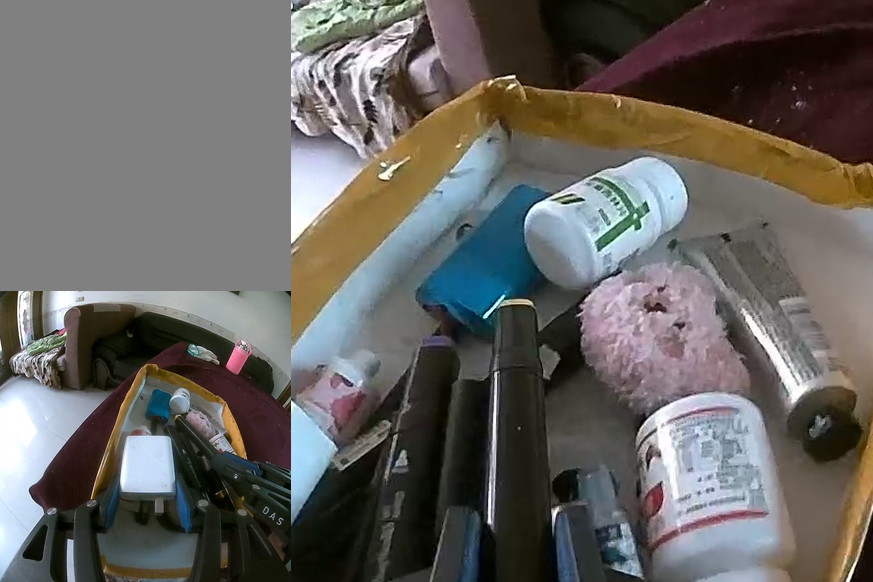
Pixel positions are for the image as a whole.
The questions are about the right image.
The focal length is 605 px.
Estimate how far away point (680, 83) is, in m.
0.280
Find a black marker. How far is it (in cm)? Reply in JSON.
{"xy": [513, 513], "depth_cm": 12.0}
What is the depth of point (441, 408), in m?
0.163
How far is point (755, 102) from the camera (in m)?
0.271
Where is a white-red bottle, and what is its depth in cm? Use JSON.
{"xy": [715, 504], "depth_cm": 12.2}
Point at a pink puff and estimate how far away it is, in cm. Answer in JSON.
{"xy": [659, 340], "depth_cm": 16.3}
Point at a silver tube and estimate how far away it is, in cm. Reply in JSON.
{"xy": [783, 336], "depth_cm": 15.7}
